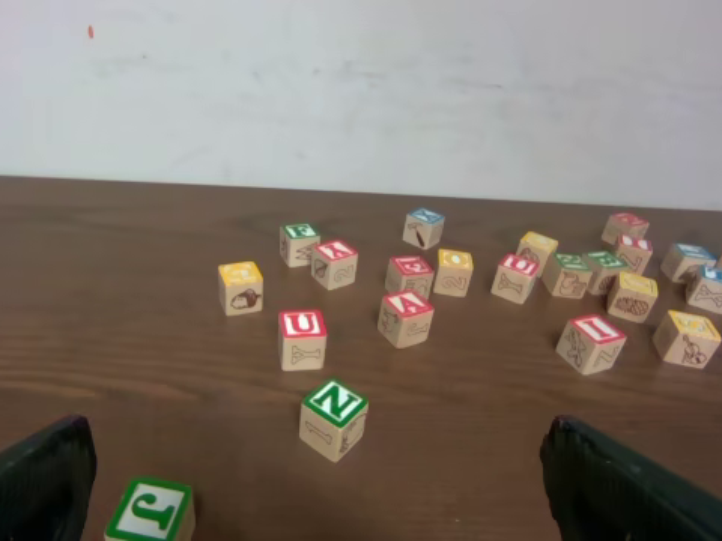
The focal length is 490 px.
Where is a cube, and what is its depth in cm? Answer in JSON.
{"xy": [406, 319], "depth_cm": 35.8}
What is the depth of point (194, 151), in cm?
59.9
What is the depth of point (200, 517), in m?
0.248
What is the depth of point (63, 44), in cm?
53.1
